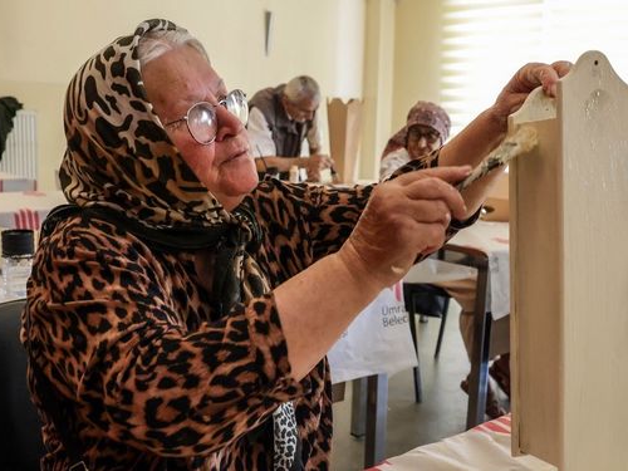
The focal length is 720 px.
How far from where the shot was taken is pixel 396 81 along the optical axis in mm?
7701

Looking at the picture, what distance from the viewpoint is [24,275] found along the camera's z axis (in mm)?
1687

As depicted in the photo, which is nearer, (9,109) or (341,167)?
(341,167)

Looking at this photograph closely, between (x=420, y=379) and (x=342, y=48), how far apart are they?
499cm

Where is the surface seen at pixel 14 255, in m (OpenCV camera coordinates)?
(-0.70, 0.05, 1.67)

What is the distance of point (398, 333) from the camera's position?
7.08 ft

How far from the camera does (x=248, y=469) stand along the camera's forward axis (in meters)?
0.93

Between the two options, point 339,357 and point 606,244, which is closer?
point 606,244

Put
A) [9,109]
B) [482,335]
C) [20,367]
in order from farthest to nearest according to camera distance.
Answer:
1. [9,109]
2. [482,335]
3. [20,367]

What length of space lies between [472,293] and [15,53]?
4.28 metres

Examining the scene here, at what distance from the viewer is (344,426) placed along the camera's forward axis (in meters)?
2.79

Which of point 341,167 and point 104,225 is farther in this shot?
point 341,167

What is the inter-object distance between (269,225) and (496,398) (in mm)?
2019

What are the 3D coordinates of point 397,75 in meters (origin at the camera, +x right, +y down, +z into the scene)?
(0.89, -1.70, 7.68)

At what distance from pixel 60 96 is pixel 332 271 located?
5.64 meters

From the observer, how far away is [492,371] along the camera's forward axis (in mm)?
2903

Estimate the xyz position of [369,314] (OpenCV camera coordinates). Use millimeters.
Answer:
(162, 231, 2103)

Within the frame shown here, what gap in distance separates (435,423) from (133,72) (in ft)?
7.64

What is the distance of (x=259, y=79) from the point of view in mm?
6845

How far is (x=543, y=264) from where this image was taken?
0.70 meters

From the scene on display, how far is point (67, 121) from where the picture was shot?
919 millimetres

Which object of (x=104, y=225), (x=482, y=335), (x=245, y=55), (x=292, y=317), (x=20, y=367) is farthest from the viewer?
(x=245, y=55)

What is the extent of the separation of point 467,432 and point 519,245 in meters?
0.33
